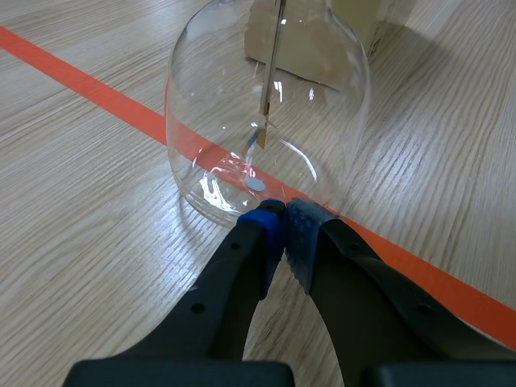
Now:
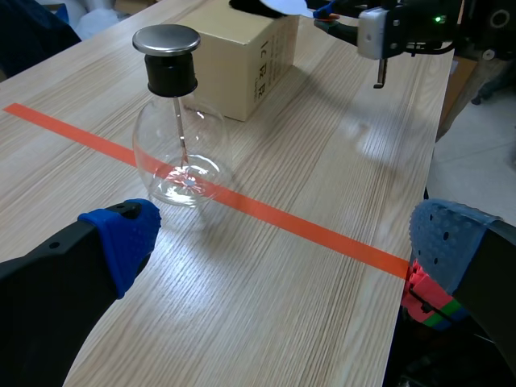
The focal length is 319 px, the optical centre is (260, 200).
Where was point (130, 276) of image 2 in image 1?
on the gripper
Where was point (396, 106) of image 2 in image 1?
out of view
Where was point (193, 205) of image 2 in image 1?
hidden
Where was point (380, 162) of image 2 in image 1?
out of view
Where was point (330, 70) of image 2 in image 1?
[463, 38]
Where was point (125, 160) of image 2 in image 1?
[144, 128]
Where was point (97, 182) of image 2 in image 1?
[90, 161]
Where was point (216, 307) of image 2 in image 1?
out of view
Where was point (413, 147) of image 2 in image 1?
out of view
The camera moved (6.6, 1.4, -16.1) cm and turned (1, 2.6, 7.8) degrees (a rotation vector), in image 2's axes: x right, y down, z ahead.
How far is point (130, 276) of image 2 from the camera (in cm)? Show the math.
In image 1: it moves with the camera, so can't triangulate
Estimated depth ≈ 9.7 cm
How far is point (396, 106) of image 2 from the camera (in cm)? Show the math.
In image 1: out of view, so can't triangulate
Estimated depth ≈ 45.7 cm
